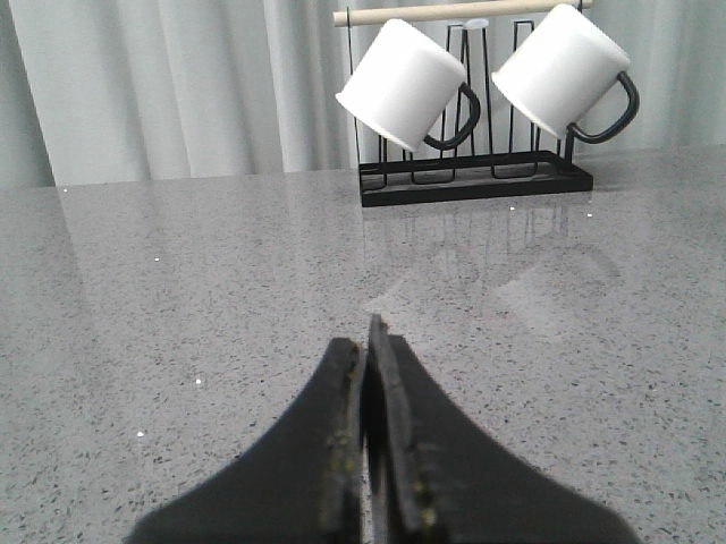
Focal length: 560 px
**What's the depth of the spot at 440,455 in this frame? (in m) Number only.**
0.07

**The spot at 339,142 vs the spot at 649,187, which is nearer the lens?**
spot at 649,187

**Determine whether the spot at 212,115 or the spot at 201,479 is closer to the camera.**
spot at 201,479

**Now find how far the spot at 212,115 is from the spot at 577,258. (in m) Number only.**
0.47

